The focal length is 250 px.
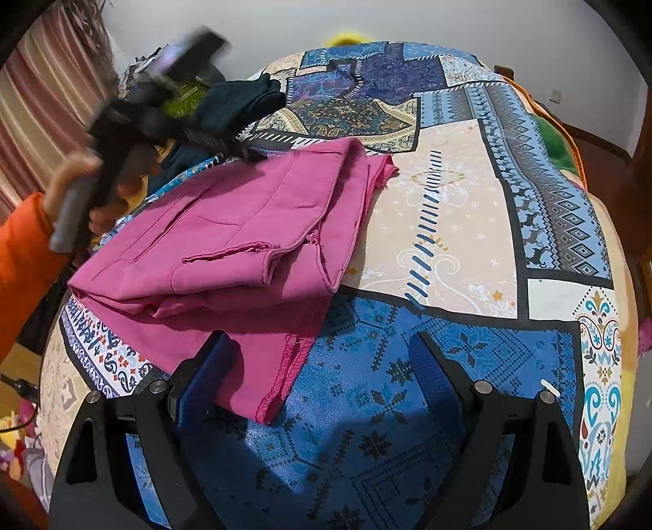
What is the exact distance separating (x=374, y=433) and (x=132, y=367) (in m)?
0.122

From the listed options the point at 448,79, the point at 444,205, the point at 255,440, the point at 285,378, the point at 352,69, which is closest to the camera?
the point at 255,440

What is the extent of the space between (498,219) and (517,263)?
4.0cm

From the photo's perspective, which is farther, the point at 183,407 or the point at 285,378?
the point at 285,378

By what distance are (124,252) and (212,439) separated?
0.469 ft

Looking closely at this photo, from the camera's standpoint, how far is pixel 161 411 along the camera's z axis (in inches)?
2.24

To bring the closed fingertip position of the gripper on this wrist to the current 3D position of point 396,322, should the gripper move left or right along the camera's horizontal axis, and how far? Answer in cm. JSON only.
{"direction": "right", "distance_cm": 3.9}

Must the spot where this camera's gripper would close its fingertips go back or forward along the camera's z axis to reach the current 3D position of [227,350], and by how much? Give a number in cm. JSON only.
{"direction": "back", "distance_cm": 2.6}

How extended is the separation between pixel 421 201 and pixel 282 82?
622mm

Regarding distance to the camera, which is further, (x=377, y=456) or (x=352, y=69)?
(x=352, y=69)

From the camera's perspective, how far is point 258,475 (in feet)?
0.245

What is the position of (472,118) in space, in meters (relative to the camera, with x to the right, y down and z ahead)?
(0.217, -0.215, 0.258)

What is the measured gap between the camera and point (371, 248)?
0.554 ft

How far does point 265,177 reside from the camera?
0.629 feet

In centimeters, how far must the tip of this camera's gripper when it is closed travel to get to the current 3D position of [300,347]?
1.5

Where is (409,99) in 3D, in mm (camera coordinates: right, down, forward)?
(162, -304, 351)

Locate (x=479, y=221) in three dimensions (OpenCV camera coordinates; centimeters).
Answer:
(11.5, -3.5, 15.1)

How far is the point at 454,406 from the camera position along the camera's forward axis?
2.50 inches

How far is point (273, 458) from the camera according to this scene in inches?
3.20

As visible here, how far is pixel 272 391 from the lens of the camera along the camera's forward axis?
10.1 centimetres

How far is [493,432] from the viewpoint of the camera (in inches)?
1.83

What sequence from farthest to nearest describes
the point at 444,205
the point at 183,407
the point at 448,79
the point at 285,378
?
the point at 448,79 > the point at 444,205 > the point at 285,378 > the point at 183,407

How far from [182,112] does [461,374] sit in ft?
5.794

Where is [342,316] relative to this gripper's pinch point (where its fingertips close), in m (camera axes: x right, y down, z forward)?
(0.012, -0.012, 0.002)

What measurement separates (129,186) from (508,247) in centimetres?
28.5

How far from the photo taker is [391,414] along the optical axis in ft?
0.305

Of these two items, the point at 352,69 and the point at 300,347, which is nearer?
the point at 300,347
